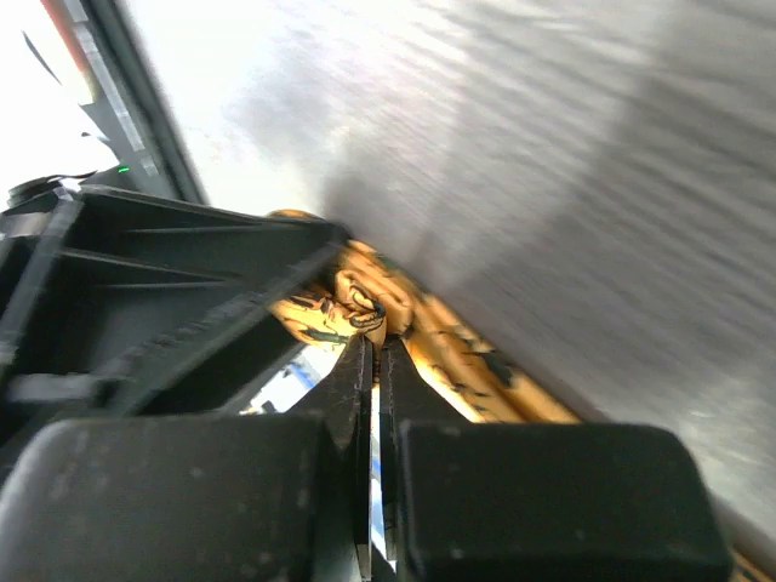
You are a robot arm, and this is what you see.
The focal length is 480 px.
end effector lateral offset to the yellow fabric at (x=370, y=300): 0.3cm left.
the yellow fabric at (x=370, y=300) forward offset from the fingertips along the tool axis: 0.7cm.
